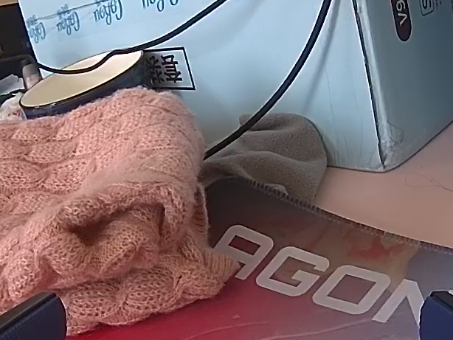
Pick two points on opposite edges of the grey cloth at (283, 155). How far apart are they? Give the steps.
Physical span ≈ 6.2 cm
Edge pixels: (228, 146), (327, 163)
Span in the image = sqrt((327 - 228)^2 + (163 - 146)^2) = 100 px
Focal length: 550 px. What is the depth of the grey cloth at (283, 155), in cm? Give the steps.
Distance from the camera = focal length * physical span / span in the image = 550 * 6.2 / 100 = 34.1 cm
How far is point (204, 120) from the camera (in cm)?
44.5
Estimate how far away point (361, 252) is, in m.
0.259
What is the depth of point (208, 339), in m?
0.229
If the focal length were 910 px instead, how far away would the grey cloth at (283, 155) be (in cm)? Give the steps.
Distance from the camera = focal length * physical span / span in the image = 910 * 6.2 / 100 = 56.4 cm
